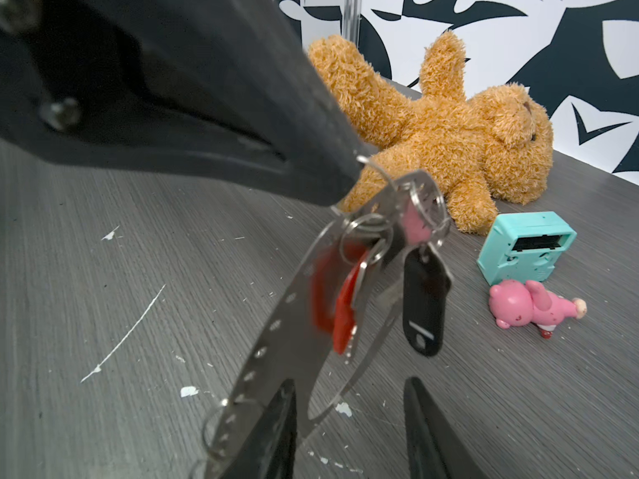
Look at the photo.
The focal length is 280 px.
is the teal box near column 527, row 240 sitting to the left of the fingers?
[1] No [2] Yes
[1]
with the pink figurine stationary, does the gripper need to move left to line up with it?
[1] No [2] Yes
[1]
